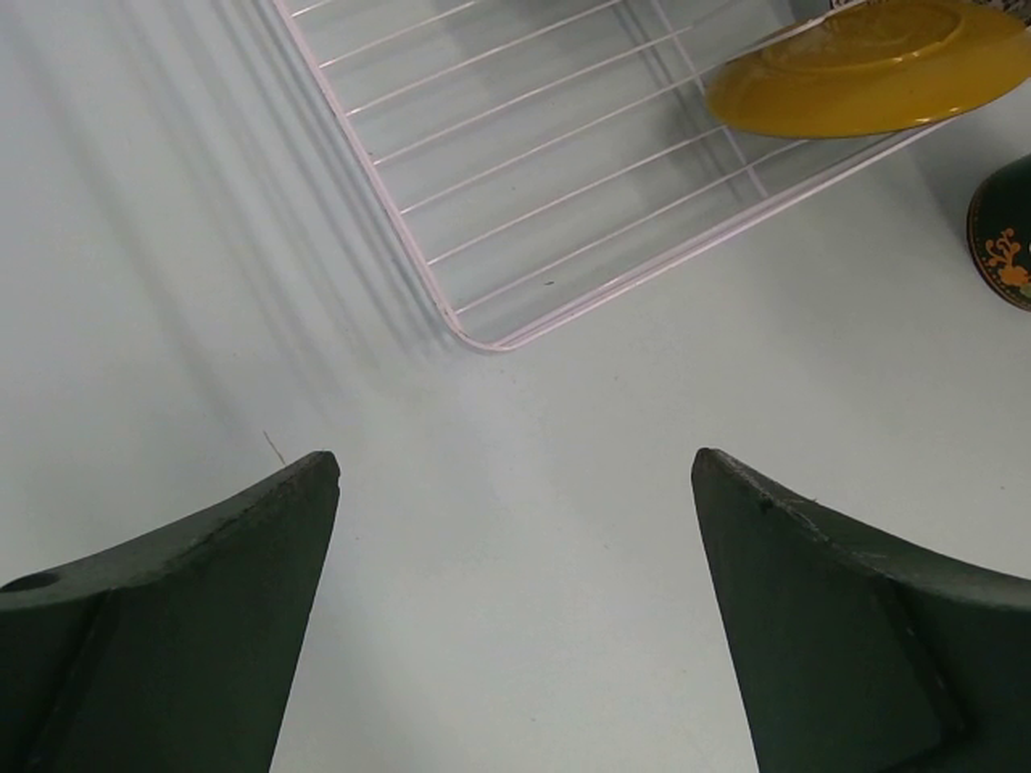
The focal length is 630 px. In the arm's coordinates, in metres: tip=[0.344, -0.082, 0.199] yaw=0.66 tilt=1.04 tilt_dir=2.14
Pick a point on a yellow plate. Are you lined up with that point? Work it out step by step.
Yellow plate: pixel (890, 65)
Where the gripper would land if it went straight down: (468, 478)
Gap right in the picture ≈ 0.181 m
Gap up in the picture ≈ 0.180 m
Picture right, in the arm's axes = (cos(yaw), sin(yaw)) = (cos(0.66), sin(0.66)) = (0.790, 0.613)
Picture up, in the arm's axes = (-sin(yaw), cos(yaw)) = (-0.613, 0.790)
Move = gap right × picture right + gap up × picture up = 0.181 × (0.790, 0.613) + 0.180 × (-0.613, 0.790) = (0.033, 0.253) m
New position = tip + move = (0.344, -0.082) + (0.033, 0.253) = (0.377, 0.171) m
Length of the move = √(0.033² + 0.253²) = 0.255 m
Lined up (within 0.02 m)? 0.255 ≥ 0.02, so no
